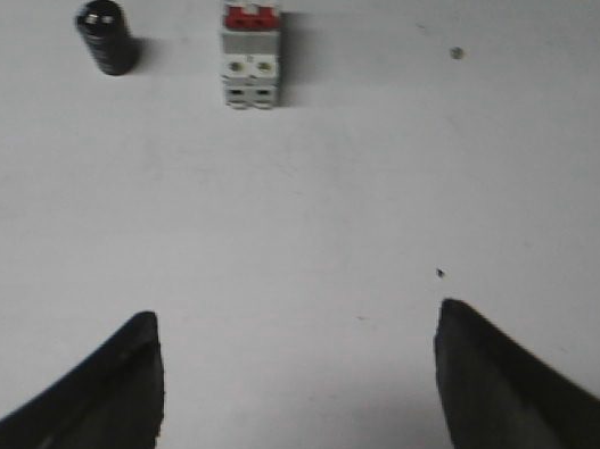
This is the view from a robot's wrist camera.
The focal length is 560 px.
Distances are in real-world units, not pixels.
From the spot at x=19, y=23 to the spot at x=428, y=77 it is 11.6 inches.
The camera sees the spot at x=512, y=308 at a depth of 14.1 inches.
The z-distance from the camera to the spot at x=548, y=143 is 15.4 inches.
